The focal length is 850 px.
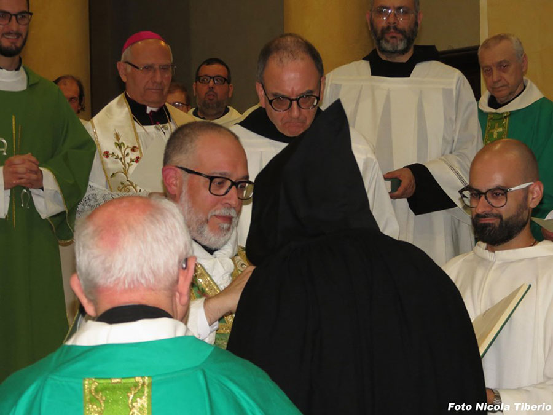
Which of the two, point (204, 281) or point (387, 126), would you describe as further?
point (387, 126)

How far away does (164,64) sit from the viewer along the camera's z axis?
5.62 meters

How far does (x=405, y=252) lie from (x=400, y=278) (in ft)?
0.32

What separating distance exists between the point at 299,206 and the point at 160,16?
449 inches

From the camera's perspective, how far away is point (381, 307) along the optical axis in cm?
228

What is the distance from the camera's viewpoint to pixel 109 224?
6.48 ft

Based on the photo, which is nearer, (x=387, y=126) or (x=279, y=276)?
(x=279, y=276)

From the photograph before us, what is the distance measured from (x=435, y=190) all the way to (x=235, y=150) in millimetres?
1779

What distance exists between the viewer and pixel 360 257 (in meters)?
2.31

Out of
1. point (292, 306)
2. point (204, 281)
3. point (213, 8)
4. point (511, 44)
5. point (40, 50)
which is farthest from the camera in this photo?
point (213, 8)

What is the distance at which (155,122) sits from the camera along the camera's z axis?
5.84 meters

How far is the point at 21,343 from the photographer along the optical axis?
4883 mm

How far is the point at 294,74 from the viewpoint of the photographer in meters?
4.18

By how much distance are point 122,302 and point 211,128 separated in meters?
1.67

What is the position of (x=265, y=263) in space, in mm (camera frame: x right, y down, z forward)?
(-32, 156, 2365)

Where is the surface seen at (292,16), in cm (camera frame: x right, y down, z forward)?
(14, -174, 769)

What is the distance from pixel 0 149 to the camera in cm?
507

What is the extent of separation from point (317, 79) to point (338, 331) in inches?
87.7

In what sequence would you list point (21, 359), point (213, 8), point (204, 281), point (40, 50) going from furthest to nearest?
point (213, 8) > point (40, 50) > point (21, 359) > point (204, 281)

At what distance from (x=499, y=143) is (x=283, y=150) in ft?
6.04

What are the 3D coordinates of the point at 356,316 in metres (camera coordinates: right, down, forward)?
(0.21, 0.29, 2.26)

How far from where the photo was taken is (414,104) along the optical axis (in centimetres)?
541

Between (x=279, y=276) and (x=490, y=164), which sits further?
(x=490, y=164)
